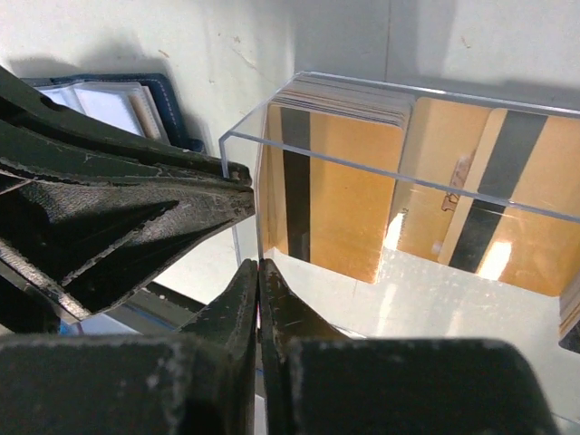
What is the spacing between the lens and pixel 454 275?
21.5cm

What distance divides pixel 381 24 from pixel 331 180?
64mm

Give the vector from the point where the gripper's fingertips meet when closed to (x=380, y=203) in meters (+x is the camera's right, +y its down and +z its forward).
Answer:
(0.046, -0.023, 0.001)

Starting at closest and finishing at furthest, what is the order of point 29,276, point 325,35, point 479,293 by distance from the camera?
1. point 29,276
2. point 325,35
3. point 479,293

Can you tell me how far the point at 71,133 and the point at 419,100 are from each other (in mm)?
130

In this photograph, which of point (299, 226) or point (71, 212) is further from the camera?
point (299, 226)

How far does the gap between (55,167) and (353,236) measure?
0.373 feet

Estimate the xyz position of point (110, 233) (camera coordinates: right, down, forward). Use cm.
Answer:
(-6.5, 0.6, 13.5)

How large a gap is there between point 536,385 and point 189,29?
0.658 ft

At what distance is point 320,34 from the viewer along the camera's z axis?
165 millimetres

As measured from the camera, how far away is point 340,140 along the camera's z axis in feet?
0.468

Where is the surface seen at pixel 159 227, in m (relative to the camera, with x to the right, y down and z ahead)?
(-0.050, 0.004, 0.145)

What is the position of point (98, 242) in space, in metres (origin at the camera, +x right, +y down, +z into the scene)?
(-0.069, 0.009, 0.134)

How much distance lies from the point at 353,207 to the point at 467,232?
66 millimetres

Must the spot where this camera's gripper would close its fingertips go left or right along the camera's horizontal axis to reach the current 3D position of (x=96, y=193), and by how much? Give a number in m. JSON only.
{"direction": "left", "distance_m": 0.051}

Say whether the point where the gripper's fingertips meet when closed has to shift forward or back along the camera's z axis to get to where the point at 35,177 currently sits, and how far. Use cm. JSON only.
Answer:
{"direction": "back", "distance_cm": 4.7}

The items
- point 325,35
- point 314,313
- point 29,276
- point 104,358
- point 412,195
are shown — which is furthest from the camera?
point 412,195

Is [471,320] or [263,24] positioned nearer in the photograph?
[263,24]

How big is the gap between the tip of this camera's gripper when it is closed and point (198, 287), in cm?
22.6

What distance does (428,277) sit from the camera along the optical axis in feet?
0.739

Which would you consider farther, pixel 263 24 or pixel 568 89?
pixel 263 24

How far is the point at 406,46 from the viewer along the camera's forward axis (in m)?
0.154

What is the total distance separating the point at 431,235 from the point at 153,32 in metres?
0.176

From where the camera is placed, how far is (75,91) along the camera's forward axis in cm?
23.5

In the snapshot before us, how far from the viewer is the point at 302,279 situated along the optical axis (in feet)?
0.916

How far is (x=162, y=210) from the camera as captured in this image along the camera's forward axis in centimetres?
14.0

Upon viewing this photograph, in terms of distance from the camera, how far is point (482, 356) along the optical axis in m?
0.034
